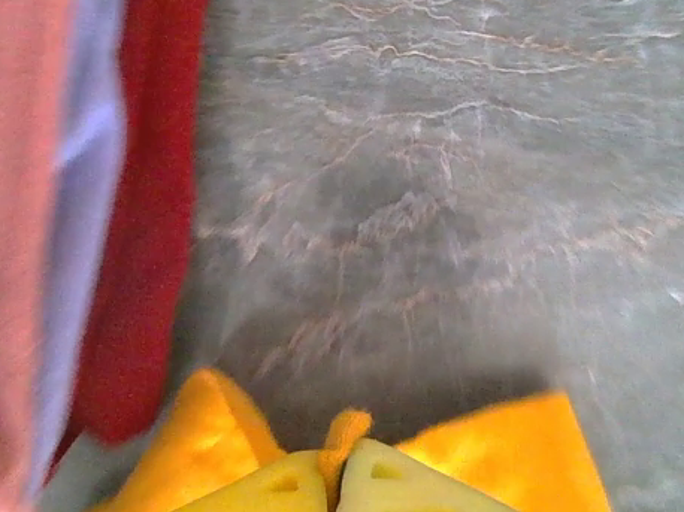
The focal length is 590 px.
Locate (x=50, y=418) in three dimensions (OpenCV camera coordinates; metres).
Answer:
(-0.058, 0.032, 0.115)

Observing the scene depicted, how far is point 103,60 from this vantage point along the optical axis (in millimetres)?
113

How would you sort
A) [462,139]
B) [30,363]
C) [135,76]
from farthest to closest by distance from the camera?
[462,139] > [135,76] > [30,363]

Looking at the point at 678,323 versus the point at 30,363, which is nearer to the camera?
the point at 30,363

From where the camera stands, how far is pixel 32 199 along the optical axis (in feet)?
0.320

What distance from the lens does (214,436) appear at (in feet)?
0.437

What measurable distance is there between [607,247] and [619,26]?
55mm

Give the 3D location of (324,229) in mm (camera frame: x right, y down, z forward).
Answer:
(-4, -7, 154)

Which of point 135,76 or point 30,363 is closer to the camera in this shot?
point 30,363

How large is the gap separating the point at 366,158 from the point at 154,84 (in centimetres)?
5.4

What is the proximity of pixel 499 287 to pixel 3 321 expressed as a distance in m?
0.112

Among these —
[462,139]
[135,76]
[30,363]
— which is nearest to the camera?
[30,363]

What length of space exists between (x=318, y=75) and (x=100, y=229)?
6.7cm

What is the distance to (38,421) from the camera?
0.111m

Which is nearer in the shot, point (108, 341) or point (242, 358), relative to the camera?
point (108, 341)

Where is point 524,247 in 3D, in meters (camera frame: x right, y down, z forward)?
(0.047, -0.002, 0.151)

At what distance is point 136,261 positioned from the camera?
0.453ft

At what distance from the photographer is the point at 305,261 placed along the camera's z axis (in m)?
0.155

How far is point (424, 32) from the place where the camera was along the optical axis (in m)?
0.147

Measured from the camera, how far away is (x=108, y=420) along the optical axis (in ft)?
0.451

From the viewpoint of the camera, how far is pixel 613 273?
0.495 feet

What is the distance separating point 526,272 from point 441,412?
4.4cm
